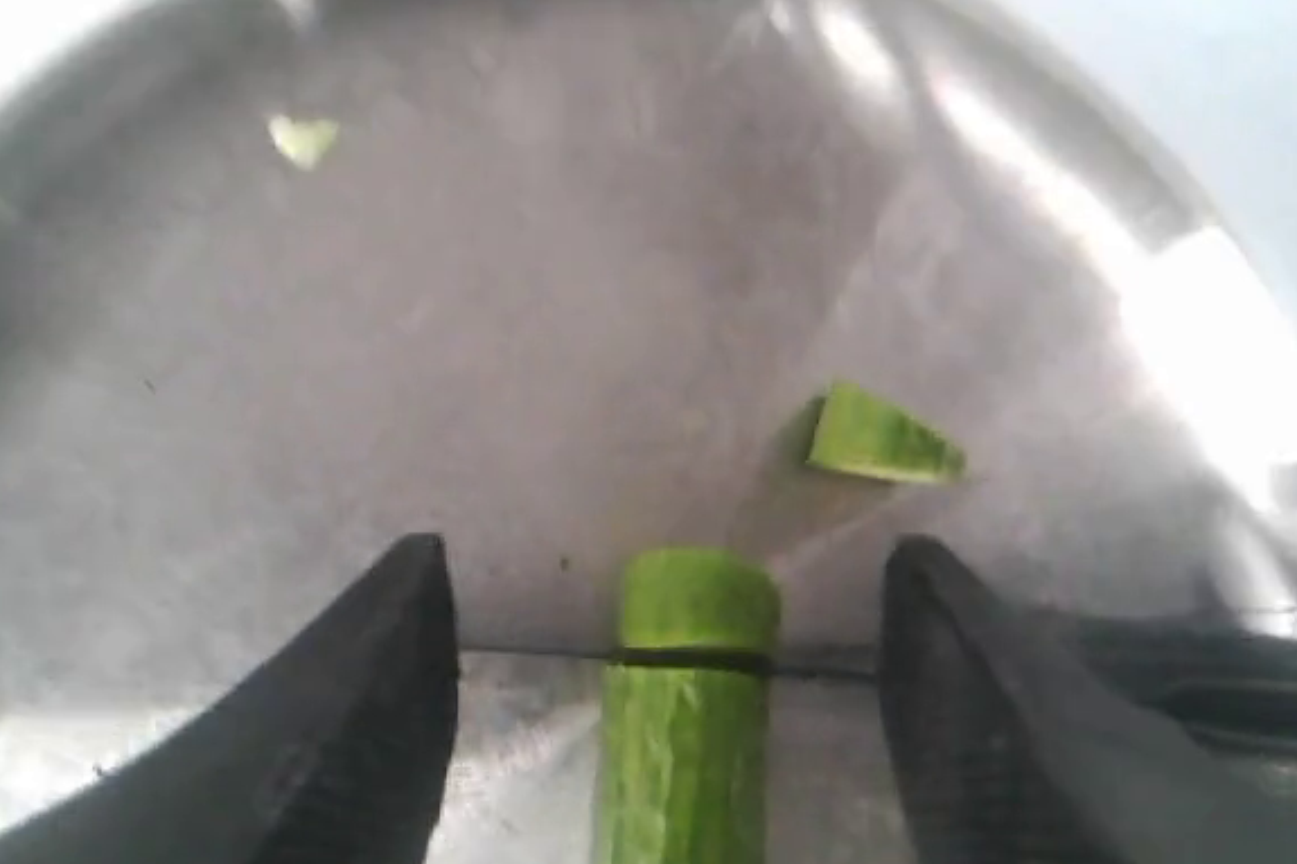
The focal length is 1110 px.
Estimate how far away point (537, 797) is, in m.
0.177
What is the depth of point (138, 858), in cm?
6.4
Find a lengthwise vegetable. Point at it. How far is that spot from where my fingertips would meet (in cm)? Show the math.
Where the fingertips would meet: pixel (672, 616), depth: about 12.0 cm
Lengthwise vegetable: pixel (684, 754), depth: about 15.9 cm
Ahead = object depth - fingertip depth = 15.9 - 12.0 = 3.9 cm
Right of the fingertips: about 0.2 cm
Down from the fingertips: about 3.0 cm
Straight-line distance = sqrt(ahead^2 + right^2 + down^2) = sqrt(3.9^2 + 0.2^2 + 3.0^2) = 4.9 cm
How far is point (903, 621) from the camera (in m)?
0.111
